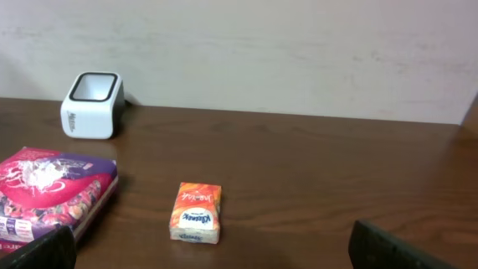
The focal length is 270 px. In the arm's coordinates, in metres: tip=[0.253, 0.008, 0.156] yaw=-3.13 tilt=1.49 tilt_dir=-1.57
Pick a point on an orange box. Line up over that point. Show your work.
Orange box: pixel (194, 223)
Where the gripper would land: below the image
Offset right in the image ~ -0.010 m
Offset up in the image ~ 0.147 m
Image right, in the arm's axes = (cos(yaw), sin(yaw)) = (cos(-3.13), sin(-3.13)) = (-1.000, -0.012)
Image up, in the arm's axes = (-sin(yaw), cos(yaw)) = (0.012, -1.000)
Move = offset right * image right + offset up * image up = -0.010 * (-1.000, -0.012) + 0.147 * (0.012, -1.000) = (0.012, -0.147) m
Goal = tip + move = (0.253, 0.008) + (0.012, -0.147) = (0.265, -0.139) m
Length of the move = sqrt(0.012**2 + (-0.147)**2) = 0.147 m
Lined up to begin with (within 0.02 m)? 0.147 >= 0.02, so no
